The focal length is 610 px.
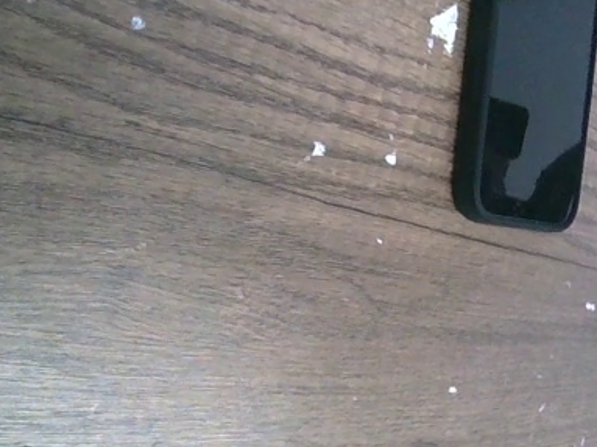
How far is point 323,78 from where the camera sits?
0.206m

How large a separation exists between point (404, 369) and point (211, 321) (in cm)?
8.7

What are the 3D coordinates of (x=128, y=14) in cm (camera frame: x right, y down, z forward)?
(-4.6, -5.6, 16.9)

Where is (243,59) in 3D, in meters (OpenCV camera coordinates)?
(-0.016, -0.049, 0.189)

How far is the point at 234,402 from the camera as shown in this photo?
0.634ft

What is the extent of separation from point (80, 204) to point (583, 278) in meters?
0.248

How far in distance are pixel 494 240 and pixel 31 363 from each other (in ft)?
0.615

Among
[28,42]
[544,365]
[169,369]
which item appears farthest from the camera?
[544,365]

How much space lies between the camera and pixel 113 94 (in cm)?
16.8

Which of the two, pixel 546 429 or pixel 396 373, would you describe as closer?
pixel 396 373

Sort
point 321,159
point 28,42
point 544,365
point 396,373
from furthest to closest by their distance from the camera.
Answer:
point 544,365, point 396,373, point 321,159, point 28,42

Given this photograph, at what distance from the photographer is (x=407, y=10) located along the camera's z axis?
0.740 ft

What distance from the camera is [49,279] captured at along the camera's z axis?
16.1cm

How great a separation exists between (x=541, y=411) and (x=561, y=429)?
23 millimetres

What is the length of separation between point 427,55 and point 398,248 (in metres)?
0.074

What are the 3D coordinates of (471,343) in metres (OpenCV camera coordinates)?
(0.074, 0.052, 0.257)

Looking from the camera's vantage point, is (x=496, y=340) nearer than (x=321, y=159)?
No

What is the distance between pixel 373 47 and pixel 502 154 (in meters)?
0.069

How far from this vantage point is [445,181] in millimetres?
242

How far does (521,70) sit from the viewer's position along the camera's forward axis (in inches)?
9.69

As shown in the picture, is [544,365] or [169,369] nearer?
[169,369]

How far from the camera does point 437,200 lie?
240 millimetres

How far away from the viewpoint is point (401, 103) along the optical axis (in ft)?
0.743
